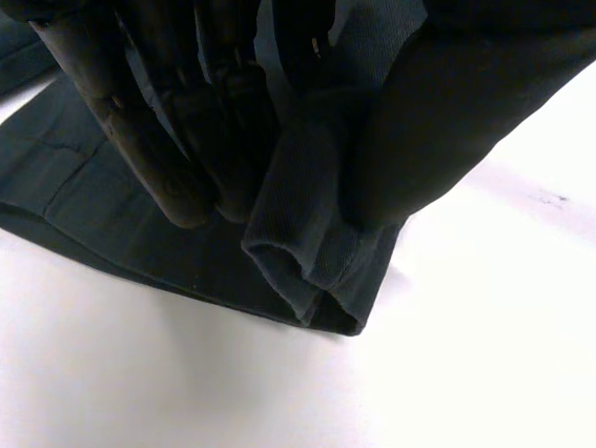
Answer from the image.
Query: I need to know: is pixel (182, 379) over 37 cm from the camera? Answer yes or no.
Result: no
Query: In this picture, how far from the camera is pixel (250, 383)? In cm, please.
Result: Its depth is about 18.0 cm.
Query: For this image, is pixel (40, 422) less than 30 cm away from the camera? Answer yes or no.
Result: yes
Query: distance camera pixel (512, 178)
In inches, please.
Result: I'd say 8.1 in.
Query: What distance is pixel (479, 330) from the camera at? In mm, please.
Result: About 178 mm from the camera.
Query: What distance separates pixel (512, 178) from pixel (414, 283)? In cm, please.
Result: That's roughly 7.5 cm.
